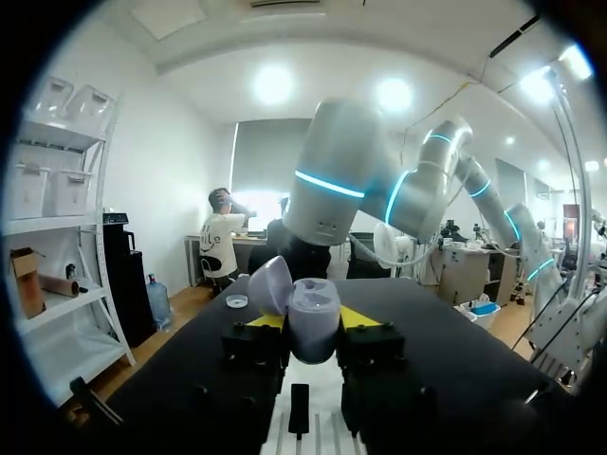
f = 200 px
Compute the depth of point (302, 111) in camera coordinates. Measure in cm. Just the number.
248.8
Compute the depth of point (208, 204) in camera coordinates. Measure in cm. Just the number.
269.0
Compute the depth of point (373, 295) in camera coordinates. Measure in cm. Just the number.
58.6
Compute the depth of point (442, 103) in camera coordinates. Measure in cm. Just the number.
172.3
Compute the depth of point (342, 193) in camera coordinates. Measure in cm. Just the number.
22.7
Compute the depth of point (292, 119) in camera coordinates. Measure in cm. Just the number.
273.2
